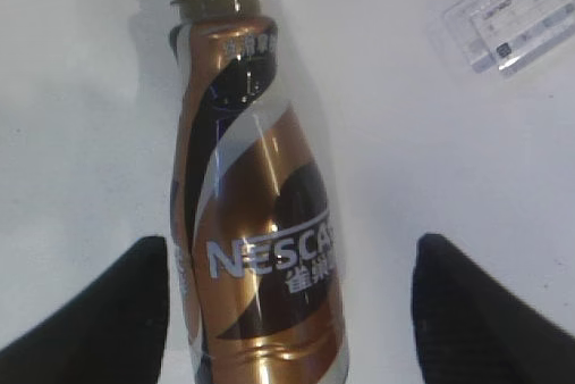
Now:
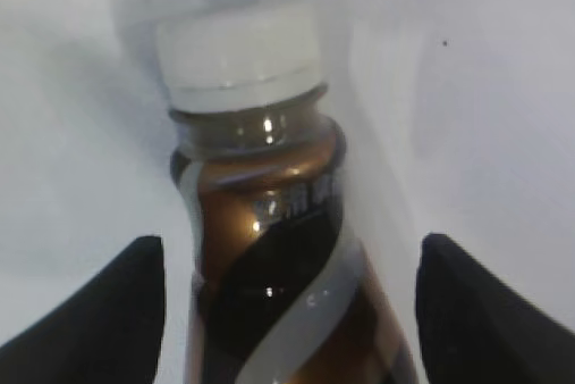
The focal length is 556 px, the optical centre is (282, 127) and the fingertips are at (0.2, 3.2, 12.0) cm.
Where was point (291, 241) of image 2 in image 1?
[245, 70]
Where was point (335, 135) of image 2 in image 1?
[270, 18]
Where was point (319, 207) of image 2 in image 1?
[261, 55]
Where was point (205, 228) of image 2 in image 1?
[192, 63]
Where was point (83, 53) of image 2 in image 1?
out of view
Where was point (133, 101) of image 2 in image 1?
[135, 24]
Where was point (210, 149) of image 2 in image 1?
[196, 17]
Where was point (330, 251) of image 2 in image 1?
[267, 82]
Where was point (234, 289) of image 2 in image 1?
[210, 99]
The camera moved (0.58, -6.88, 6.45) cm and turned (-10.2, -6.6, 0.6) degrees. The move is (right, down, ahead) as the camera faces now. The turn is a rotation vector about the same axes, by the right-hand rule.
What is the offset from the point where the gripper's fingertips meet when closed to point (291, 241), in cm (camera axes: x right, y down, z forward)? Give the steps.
Match in image 1: (245, 70)
Lens distortion: small
Without the rotation = (245, 70) rotated by (10.2, 6.6, -0.6) degrees = (308, -33)
Parallax in y = -33 - 241 = -274 px
Pixels from centre = -33 - 127 = -160 px
Depth = (focal length · move down - pixels from centre · move ahead) / parallax = (556 · (-6.88) - (-160) · 6.45) / (-274) = (-3825.28 - (-1032)) / (-274) = -2793.28 / (-274) = 10.2 cm
Right of the camera = (x - centre x) · depth / focal length = (291 - 282) · 10.2 / 556 = 0.2 cm
Down from the camera = (y - centre y) · depth / focal length = (241 - 127) · 10.2 / 556 = 2.1 cm
From the fingertips = (right, down, depth) - fingertips = (0.2, 2.1, 10.2) - (0.2, 3.2, 12.0) = (0.0, -1.1, -1.8) cm
Would closing now pinch that exact spot? maybe
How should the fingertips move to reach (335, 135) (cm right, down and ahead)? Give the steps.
Match in image 1: (270, 18)
Lens distortion: small
Without the rotation = (270, 18) rotated by (10.2, 6.6, -0.6) degrees = (334, -91)
Parallax in y = -91 - 135 = -226 px
Pixels from centre = -91 - 127 = -218 px
Depth = (focal length · move down - pixels from centre · move ahead) / parallax = (556 · (-6.88) - (-218) · 6.45) / (-226) = (-3825.28 - (-1406.1)) / (-226) = -2419.18 / (-226) = 10.7 cm
Right of the camera = (x - centre x) · depth / focal length = (335 - 282) · 10.7 / 556 = 1.0 cm
Down from the camera = (y - centre y) · depth / focal length = (135 - 127) · 10.7 / 556 = 0.2 cm
From the fingertips = (right, down, depth) - fingertips = (1.0, 0.2, 10.7) - (0.2, 3.2, 12.0) = (0.8, -3.0, -1.3) cm
Would closing now pinch that exact spot? no
